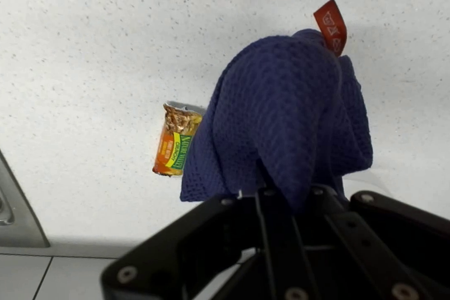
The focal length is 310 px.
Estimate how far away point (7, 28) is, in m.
0.322
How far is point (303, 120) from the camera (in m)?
0.121
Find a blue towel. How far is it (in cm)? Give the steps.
Location: (285, 118)
Endpoints: (275, 184), (289, 36)
Span in the image = √((289 − 275)² + (184 − 36)²) = 149 px
Actual span ≈ 6.3 cm
Distance from the camera = focal length × actual span ÷ span in the image = 310 × 6.3 ÷ 149 = 13.1 cm
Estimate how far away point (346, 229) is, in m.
0.097
